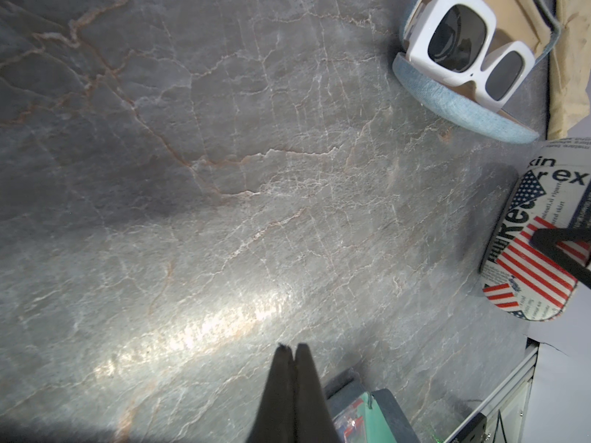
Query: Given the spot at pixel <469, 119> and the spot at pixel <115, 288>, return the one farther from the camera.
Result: the spot at pixel <469, 119>
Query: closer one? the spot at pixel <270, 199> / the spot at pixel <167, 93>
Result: the spot at pixel <167, 93>
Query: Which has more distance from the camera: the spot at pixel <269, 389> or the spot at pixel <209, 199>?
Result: the spot at pixel <209, 199>
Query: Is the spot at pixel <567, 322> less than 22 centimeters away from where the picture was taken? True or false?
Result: false
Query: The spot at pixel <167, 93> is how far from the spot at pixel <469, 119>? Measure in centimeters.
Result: roughly 18.2 centimeters
